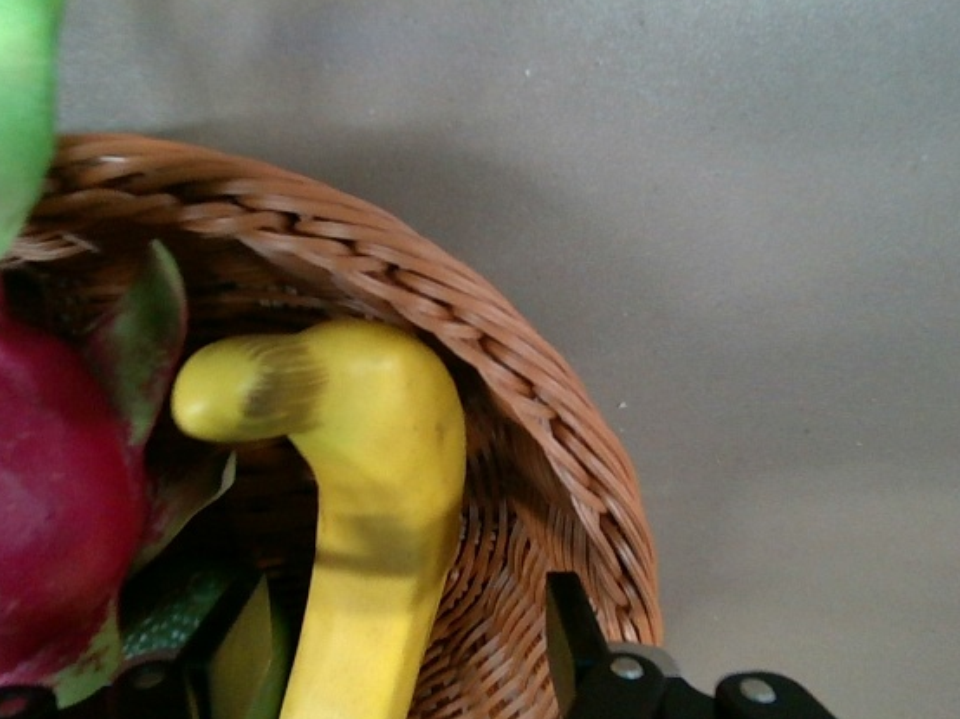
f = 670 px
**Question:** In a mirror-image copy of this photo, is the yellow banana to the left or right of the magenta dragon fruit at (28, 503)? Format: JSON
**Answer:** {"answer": "left"}

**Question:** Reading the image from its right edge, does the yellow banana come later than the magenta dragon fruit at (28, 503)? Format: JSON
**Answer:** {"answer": "no"}

